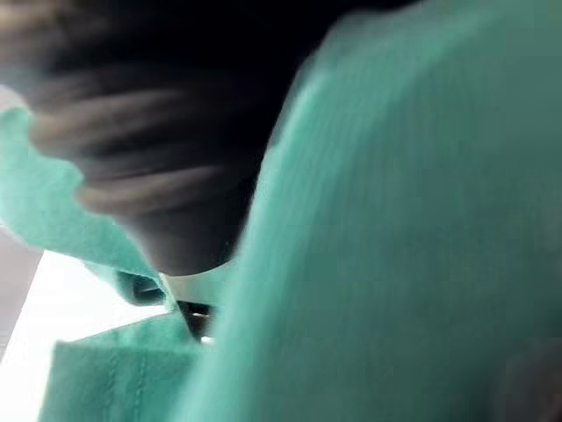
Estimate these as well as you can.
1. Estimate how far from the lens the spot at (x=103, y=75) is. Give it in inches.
I'd say 2.3 in.
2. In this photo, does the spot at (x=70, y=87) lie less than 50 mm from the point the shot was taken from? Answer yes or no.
No
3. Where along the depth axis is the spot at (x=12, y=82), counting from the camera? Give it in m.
It's about 0.071 m away.
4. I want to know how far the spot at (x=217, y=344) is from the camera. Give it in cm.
Around 4.1 cm.
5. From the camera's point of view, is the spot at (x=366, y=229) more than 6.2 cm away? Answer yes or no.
No
